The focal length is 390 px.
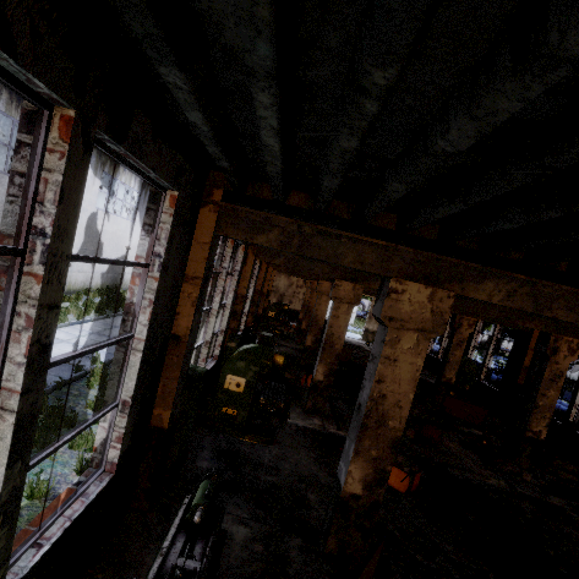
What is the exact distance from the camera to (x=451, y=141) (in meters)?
2.21

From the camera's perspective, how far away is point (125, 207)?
118 ft

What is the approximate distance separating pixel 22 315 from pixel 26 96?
3.73 ft

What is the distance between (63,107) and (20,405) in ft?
5.58

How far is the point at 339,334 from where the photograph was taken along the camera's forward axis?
438 inches

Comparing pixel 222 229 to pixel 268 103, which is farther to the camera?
pixel 222 229

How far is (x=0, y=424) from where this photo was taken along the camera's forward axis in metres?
2.12

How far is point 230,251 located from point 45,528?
20.0 feet

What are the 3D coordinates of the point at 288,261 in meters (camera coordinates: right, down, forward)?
(-0.07, -0.77, 11.17)

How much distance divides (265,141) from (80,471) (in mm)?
5601

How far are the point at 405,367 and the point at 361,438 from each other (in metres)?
1.10

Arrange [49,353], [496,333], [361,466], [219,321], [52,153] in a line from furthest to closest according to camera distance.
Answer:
[496,333], [219,321], [361,466], [49,353], [52,153]

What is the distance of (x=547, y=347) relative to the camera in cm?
1117

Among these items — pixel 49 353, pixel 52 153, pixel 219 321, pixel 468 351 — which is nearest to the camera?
pixel 52 153

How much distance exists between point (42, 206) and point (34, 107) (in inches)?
20.8

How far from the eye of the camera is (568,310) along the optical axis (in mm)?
5210

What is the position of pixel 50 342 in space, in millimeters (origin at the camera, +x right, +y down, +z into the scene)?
(-1492, 329, 2321)

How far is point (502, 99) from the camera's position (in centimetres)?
172

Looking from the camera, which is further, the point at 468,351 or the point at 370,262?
the point at 468,351

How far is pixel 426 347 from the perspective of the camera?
16.8 feet

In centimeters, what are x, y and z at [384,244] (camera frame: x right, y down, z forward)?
(117, -55, 504)

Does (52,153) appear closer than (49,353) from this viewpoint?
Yes

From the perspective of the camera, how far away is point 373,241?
16.5 feet
